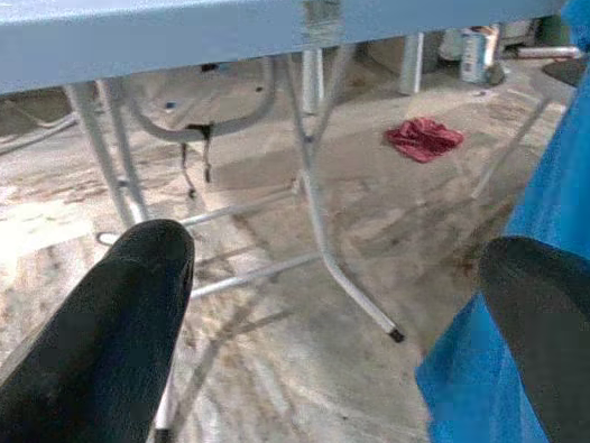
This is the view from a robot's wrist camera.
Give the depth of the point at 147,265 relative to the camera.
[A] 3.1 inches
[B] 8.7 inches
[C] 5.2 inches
A
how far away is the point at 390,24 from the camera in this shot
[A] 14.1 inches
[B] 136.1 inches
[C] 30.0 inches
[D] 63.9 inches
A
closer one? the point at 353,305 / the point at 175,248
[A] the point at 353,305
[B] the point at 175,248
B
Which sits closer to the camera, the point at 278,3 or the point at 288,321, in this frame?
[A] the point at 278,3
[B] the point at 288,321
A
